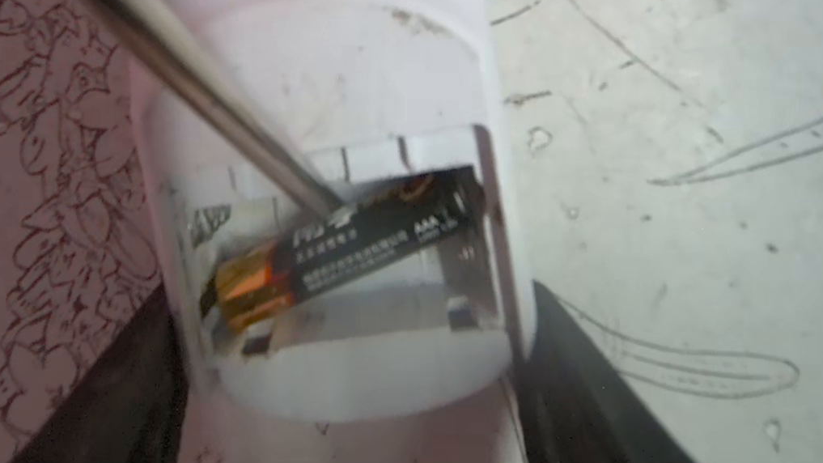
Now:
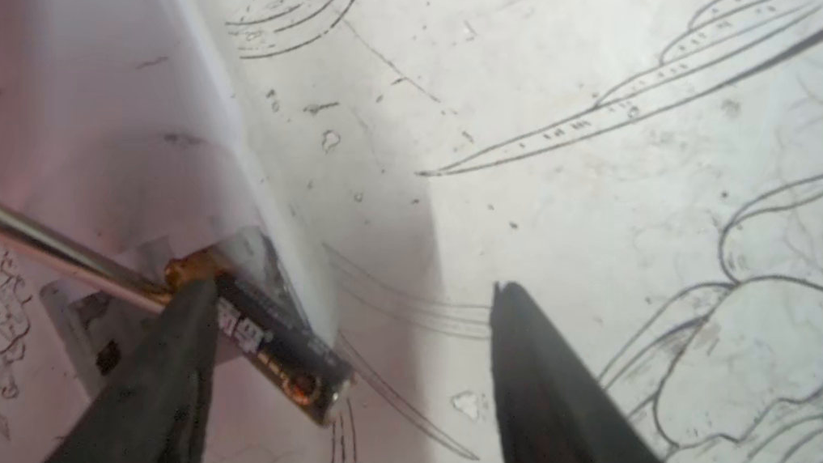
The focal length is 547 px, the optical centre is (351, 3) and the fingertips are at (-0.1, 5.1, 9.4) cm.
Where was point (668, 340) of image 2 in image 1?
out of view
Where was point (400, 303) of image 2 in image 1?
[622, 350]
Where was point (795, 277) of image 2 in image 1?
out of view
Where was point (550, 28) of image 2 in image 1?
out of view
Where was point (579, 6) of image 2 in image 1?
out of view
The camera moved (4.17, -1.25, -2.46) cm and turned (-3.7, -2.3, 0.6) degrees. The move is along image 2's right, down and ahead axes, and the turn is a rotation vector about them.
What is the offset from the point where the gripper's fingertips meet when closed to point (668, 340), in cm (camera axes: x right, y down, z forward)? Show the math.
In image 1: out of view, so can't triangulate
Estimated depth ≈ 11.7 cm
Right of the camera ≈ 6.8 cm
Down from the camera ≈ 6.8 cm
From the fingertips = (right, down, depth) − fingertips = (6.8, 6.8, 11.7) − (-0.1, 5.1, 9.4) = (6.9, 1.7, 2.3) cm
Between the fingers? no
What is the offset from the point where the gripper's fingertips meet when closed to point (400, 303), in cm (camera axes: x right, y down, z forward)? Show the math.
In image 1: (622, 350)
Lens distortion: small
With the camera's turn undone = (622, 350) rotated by (3.7, 2.3, -0.6) degrees = (642, 306)
Disparity in x = 642 − 400 = 242 px
Pixels from centre = 642 − 351 = 291 px
Depth = (focal length × move right − pixels from centre × move ahead) ÷ disparity = (547 × 4.17 − 291 × (-2.46)) ÷ 242 = (2280.99 − (-715.86)) ÷ 242 = 2996.85 ÷ 242 = 12.4 cm
Right of the camera ≈ 1.1 cm
Down from the camera ≈ 6.4 cm
From the fingertips = (right, down, depth) − fingertips = (1.1, 6.4, 12.4) − (-0.1, 5.1, 9.4) = (1.2, 1.3, 3.0) cm
Between the fingers? no
